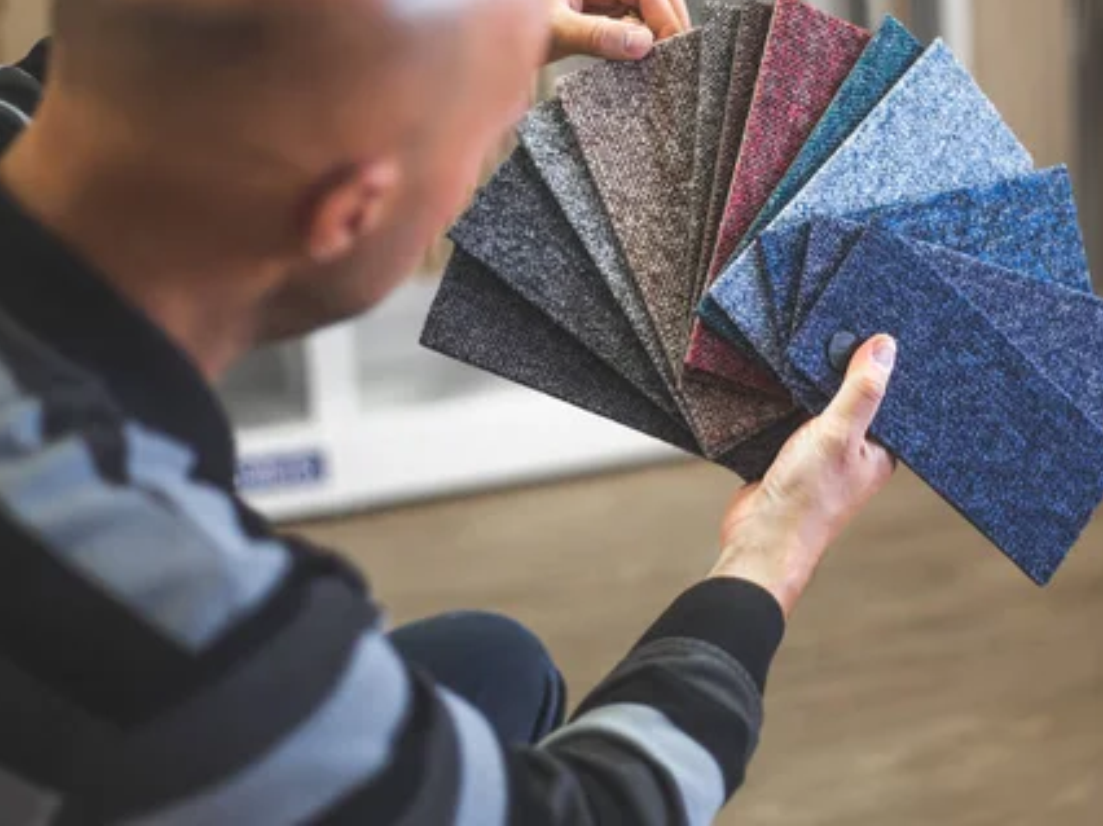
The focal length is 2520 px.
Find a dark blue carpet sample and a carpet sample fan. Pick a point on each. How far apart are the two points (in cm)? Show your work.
Dark blue carpet sample: pixel (801, 172), depth ~ 104.5 cm
Carpet sample fan: pixel (796, 265), depth ~ 101.6 cm
Offset across the image ~ 3.9 cm
Depth offset = 104.5 - 101.6 = 2.9 cm
Distance = sqrt(offset across the image**2 + depth offset**2) = sqrt(3.9**2 + 2.9**2) = 4.9 cm
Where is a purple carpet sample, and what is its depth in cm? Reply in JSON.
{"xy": [775, 146], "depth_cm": 105.0}
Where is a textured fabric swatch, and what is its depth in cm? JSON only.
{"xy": [658, 208], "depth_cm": 105.5}
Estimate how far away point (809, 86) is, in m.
1.06
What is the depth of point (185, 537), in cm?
76.0
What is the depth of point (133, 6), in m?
0.76
